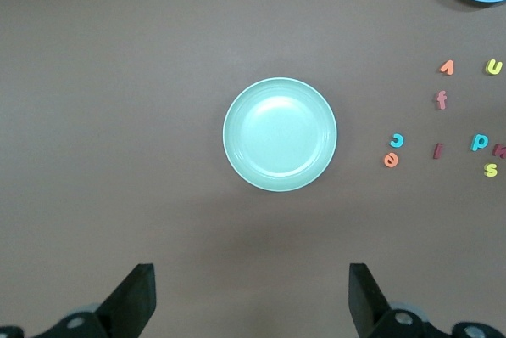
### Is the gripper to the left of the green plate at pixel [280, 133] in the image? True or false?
true

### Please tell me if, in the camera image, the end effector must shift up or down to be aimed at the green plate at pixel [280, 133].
up

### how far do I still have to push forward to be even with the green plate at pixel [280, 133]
about 429mm

